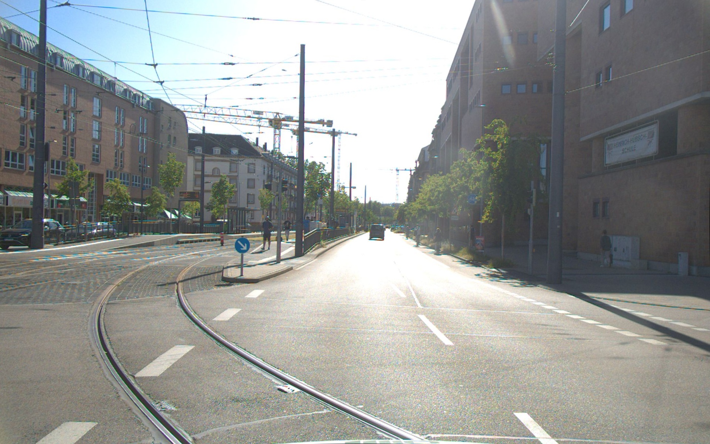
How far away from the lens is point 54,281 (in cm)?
1670

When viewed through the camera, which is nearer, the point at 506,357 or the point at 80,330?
the point at 506,357

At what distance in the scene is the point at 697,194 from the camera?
2253 cm

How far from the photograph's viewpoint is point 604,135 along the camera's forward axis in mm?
31579

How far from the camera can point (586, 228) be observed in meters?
33.3

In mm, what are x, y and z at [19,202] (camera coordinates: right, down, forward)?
(-33672, -1485, 58951)

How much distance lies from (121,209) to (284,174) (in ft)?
163

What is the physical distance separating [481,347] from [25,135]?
2526 inches

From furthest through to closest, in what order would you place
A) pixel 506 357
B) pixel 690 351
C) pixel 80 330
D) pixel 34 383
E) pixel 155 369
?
pixel 80 330 > pixel 690 351 > pixel 506 357 > pixel 155 369 > pixel 34 383

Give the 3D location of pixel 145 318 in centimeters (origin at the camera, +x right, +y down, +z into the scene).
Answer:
(-370, 163, 1026)

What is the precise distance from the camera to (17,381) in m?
5.89

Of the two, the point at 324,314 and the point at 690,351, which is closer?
the point at 690,351

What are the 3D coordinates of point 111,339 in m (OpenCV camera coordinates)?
(-3.49, 1.61, 8.34)

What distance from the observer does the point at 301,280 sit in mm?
18243

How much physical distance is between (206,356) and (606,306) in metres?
10.3

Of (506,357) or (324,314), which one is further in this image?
(324,314)

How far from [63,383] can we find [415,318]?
6.44m

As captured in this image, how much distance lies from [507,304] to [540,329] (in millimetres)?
3803

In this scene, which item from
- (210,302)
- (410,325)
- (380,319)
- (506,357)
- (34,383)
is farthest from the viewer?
(210,302)

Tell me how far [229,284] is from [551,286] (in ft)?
33.9

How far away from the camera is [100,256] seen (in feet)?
93.5

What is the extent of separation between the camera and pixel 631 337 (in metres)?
9.47

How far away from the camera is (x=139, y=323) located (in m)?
9.79
